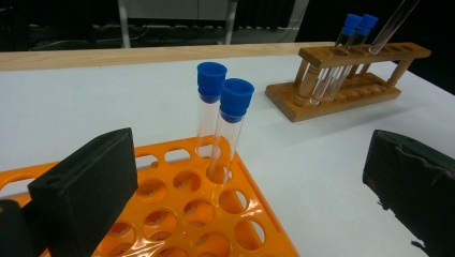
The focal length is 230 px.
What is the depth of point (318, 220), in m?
0.20
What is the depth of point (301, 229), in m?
0.19
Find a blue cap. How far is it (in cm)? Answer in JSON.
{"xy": [213, 72], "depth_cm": 12.7}
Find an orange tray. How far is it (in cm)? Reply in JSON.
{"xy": [190, 216], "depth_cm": 14.5}
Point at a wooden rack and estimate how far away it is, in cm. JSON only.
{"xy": [365, 90], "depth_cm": 37.5}
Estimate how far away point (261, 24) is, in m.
2.48
